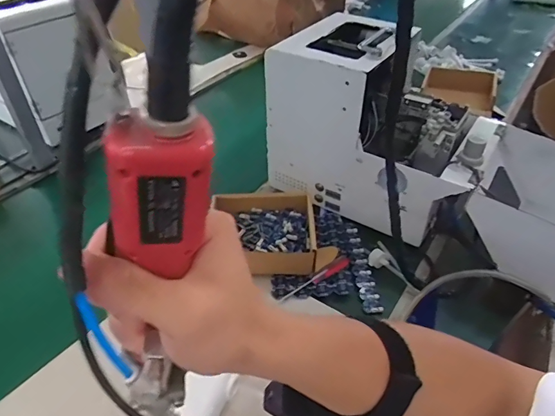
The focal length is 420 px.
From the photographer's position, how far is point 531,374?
1.057ft

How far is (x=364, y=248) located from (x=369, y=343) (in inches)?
15.91

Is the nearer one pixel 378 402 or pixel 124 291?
pixel 124 291

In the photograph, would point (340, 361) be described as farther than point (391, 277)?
No

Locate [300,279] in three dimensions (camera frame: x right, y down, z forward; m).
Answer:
(0.035, 0.109, 0.641)

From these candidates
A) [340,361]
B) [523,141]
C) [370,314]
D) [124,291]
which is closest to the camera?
[124,291]

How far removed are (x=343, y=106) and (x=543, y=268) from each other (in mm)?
362

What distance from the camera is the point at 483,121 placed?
0.722 metres

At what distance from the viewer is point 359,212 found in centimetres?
72.0

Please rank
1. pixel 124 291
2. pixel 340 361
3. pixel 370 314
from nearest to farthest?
pixel 124 291 < pixel 340 361 < pixel 370 314

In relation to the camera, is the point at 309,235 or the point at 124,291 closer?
the point at 124,291

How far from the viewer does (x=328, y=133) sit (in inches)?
25.60

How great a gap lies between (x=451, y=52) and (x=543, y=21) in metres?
1.347

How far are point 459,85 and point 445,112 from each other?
0.593 meters

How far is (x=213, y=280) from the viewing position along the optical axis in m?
0.205

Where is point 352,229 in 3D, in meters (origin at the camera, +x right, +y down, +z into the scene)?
(0.128, 0.037, 0.714)

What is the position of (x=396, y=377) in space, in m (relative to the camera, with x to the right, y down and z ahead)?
(0.077, 0.110, 0.272)

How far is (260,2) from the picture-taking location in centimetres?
125.7

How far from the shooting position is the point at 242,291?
21.9cm

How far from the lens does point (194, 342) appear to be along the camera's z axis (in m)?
0.193

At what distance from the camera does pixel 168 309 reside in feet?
0.617

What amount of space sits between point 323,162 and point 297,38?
0.197 meters

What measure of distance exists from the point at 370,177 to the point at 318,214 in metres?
0.125
